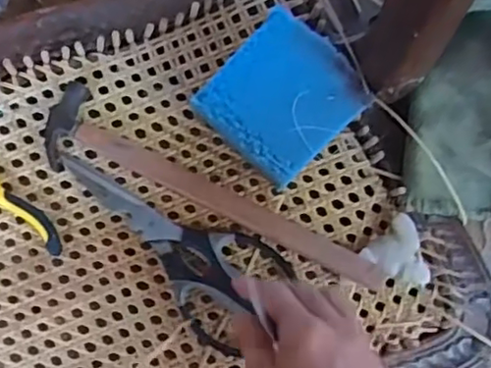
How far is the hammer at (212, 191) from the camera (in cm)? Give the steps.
Edge pixels: (62, 94), (376, 289)
Physical size parallel to the image plane: about 27.6 cm
Size in pixels = sqrt((376 - 62)^2 + (289 - 94)^2) = 370 px
Focal length: about 640 px
Distance = focal length * physical size / size in pixels = 640 * 27.6 / 370 = 47.7 cm
